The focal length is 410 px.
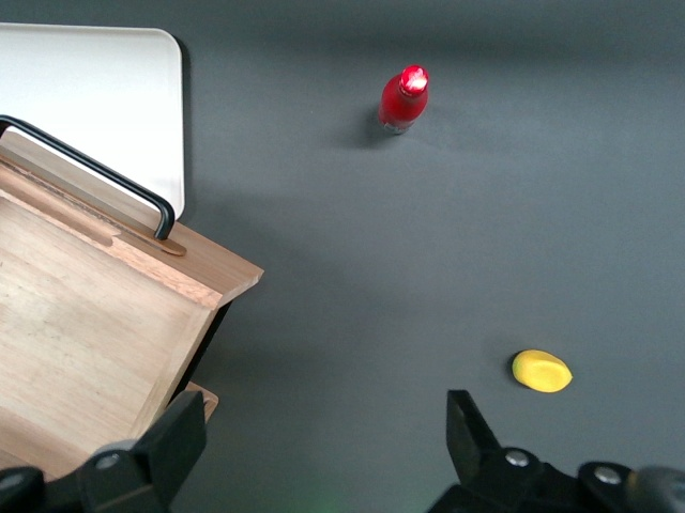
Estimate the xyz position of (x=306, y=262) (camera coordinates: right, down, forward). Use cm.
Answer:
(-6.1, 0.8, 61.7)

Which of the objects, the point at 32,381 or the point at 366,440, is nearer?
the point at 32,381

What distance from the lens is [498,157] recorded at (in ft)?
1.94

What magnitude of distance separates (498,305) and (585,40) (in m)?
0.39

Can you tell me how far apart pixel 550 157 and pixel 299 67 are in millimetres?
382

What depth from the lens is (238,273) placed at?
39.5 centimetres

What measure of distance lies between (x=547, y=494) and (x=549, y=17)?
0.65m

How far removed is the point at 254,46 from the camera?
22.63 inches

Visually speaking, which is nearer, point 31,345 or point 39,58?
point 31,345

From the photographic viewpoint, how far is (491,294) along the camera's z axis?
621mm

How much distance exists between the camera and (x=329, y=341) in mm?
634

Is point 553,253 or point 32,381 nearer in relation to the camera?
point 32,381

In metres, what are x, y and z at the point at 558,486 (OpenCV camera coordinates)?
(0.048, 0.052, 0.093)

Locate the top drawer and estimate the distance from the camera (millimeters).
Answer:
(86,322), 415 millimeters

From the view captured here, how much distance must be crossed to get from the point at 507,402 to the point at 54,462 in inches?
23.71

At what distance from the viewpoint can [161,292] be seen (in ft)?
1.34

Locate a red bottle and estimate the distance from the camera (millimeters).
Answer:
(404,96), 427 millimeters

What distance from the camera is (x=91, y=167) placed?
1.082ft

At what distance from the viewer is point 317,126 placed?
0.59m
